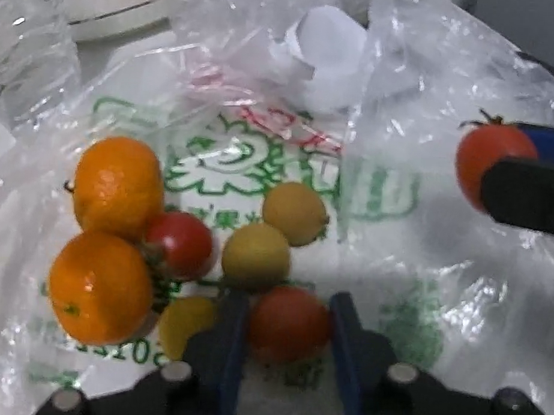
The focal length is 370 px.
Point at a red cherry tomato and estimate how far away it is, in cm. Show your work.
Location: (181, 245)
Edge pixels: (162, 213), (203, 275)
Span in the image = sqrt((203 - 162)^2 + (275 - 213)^2) = 74 px
Physical span: about 2.8 cm
Distance from the camera = focal length * physical span / span in the image = 370 * 2.8 / 74 = 14.0 cm
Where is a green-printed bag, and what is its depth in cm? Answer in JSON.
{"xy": [229, 173], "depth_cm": 17.8}
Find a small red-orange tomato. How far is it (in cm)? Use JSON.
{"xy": [289, 323], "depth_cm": 11.0}
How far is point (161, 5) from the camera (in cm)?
24.9
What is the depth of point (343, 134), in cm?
16.6
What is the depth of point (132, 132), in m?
0.17
